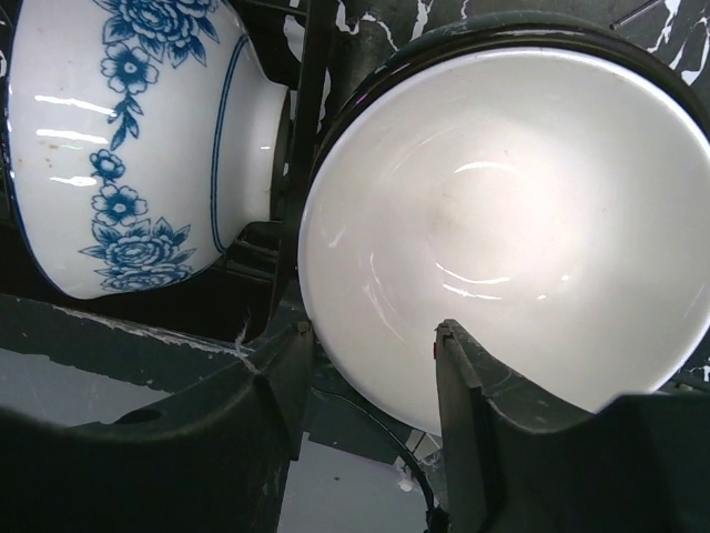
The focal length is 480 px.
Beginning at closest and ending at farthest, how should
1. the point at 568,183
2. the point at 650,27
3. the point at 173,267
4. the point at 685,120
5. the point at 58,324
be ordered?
the point at 685,120, the point at 568,183, the point at 173,267, the point at 650,27, the point at 58,324

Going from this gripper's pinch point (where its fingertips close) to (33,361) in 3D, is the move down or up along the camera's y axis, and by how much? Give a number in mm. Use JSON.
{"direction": "down", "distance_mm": 44}

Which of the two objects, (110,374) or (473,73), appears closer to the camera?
(473,73)

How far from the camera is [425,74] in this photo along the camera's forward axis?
0.374ft

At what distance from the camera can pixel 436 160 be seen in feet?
0.435

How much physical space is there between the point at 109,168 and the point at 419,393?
10.8 cm

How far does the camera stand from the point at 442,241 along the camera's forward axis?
0.483 ft

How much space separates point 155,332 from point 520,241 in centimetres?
24.4

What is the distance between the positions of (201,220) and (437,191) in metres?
0.072

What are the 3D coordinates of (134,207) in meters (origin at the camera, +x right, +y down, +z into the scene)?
(-0.059, -0.016, 0.136)

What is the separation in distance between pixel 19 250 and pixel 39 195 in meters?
0.174

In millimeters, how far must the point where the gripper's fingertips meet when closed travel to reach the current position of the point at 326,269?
25

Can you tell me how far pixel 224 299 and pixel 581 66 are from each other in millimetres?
204

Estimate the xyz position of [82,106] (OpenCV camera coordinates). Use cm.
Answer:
(-6.5, -3.8, 12.1)

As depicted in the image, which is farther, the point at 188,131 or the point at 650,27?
the point at 650,27

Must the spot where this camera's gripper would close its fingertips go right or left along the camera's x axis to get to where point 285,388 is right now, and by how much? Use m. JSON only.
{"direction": "left", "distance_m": 0.020}

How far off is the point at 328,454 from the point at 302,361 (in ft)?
0.825

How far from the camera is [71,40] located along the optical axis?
118 millimetres

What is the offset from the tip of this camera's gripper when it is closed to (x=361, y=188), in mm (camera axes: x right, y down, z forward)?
(-4, -41, -16)

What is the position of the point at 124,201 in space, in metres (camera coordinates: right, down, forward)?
(-0.061, -0.017, 0.134)

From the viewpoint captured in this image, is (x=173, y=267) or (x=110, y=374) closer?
(x=173, y=267)

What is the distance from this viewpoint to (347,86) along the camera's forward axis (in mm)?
217

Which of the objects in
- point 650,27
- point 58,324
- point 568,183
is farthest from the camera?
point 58,324

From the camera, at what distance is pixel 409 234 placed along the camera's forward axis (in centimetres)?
14.5

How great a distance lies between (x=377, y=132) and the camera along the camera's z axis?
4.87 inches

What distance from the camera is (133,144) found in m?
0.129

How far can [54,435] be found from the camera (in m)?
0.041
